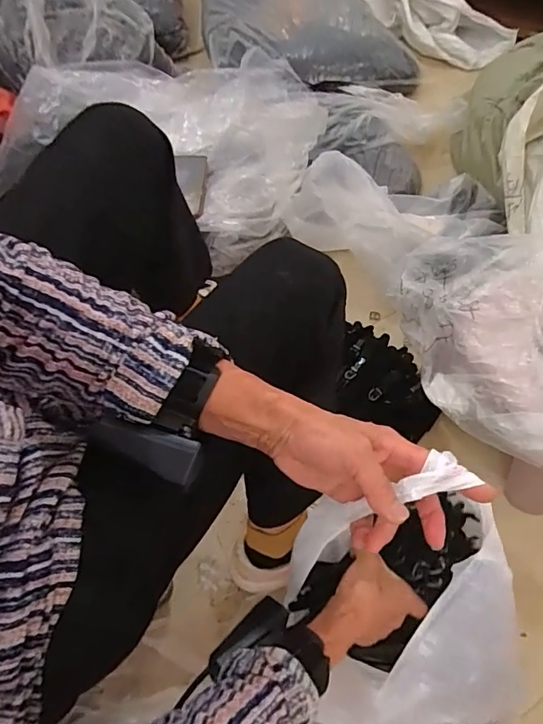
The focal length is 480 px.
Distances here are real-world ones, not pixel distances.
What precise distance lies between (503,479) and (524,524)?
0.072 metres

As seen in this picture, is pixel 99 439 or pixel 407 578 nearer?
pixel 99 439

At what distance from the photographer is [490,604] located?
37.9 cm

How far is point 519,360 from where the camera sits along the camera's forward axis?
0.557 meters

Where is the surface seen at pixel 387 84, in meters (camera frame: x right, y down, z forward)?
(0.295, -0.664, 1.098)

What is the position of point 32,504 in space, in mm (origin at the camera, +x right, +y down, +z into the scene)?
(-144, 92, 350)

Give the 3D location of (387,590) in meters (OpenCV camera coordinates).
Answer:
(0.119, 0.220, 0.447)

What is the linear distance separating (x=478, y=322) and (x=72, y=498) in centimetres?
50.2

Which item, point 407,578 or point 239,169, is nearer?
point 407,578

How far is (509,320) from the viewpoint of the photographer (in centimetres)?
58.9

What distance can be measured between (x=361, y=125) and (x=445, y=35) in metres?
0.569

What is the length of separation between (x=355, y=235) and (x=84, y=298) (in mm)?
479

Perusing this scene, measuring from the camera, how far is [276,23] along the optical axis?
3.513 ft

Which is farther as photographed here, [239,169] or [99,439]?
[239,169]

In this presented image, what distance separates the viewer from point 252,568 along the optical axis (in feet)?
2.022

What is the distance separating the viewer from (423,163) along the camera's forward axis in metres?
1.046

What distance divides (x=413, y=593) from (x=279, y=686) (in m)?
0.191

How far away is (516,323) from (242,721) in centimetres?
51.9

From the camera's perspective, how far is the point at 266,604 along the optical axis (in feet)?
1.448

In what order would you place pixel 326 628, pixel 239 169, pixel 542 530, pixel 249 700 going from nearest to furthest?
1. pixel 249 700
2. pixel 326 628
3. pixel 542 530
4. pixel 239 169

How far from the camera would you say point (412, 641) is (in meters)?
0.394

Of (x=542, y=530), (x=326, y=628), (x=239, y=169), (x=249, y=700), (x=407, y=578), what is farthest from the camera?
(x=239, y=169)

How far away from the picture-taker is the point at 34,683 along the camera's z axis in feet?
1.080
